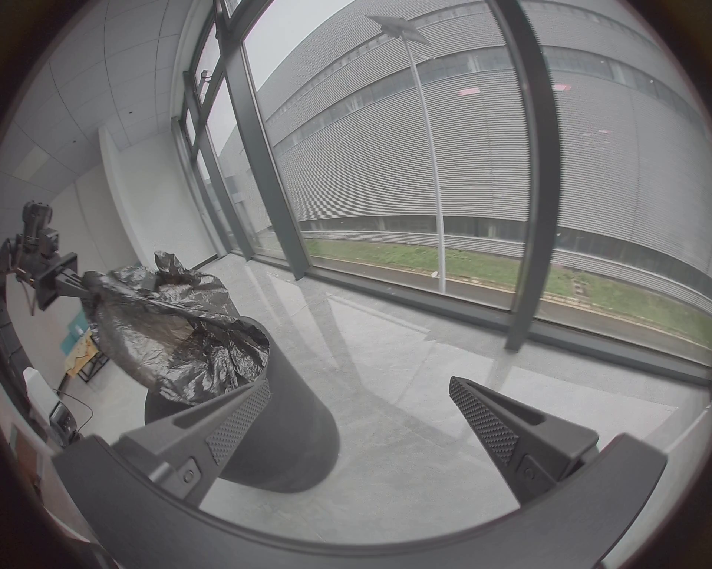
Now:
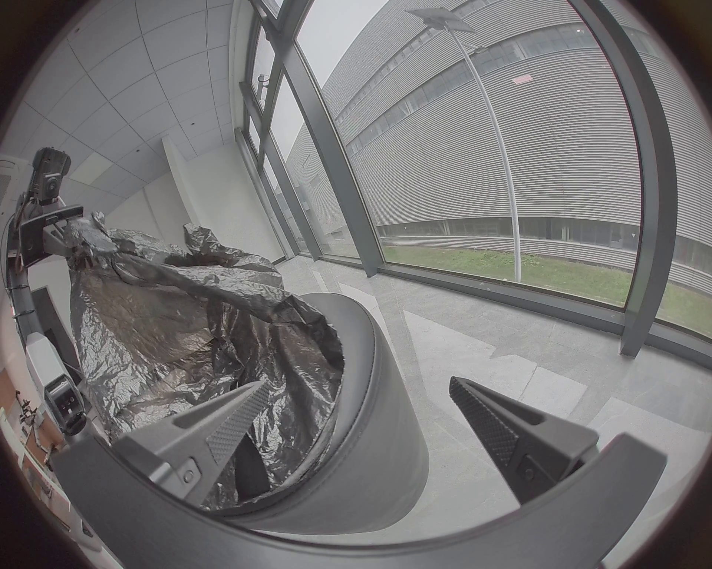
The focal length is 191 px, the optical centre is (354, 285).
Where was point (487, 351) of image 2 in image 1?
[388, 346]
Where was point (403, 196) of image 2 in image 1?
[324, 210]
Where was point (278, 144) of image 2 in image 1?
[213, 139]
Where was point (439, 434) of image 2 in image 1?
[348, 412]
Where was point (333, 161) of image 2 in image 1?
[263, 171]
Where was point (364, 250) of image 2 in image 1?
[290, 253]
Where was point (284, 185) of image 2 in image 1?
[215, 179]
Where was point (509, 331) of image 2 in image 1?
[407, 329]
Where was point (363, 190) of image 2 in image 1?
[290, 200]
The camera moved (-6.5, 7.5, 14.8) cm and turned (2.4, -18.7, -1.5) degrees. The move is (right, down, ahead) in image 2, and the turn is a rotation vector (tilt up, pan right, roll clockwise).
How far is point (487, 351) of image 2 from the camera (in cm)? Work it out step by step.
In image 1: (388, 346)
Lens distortion: too large to triangulate
Depth by eye ≈ 52.5 cm
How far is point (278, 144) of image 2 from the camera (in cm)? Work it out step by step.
In image 1: (213, 139)
Lens distortion: too large to triangulate
Depth by eye ≈ 177.6 cm
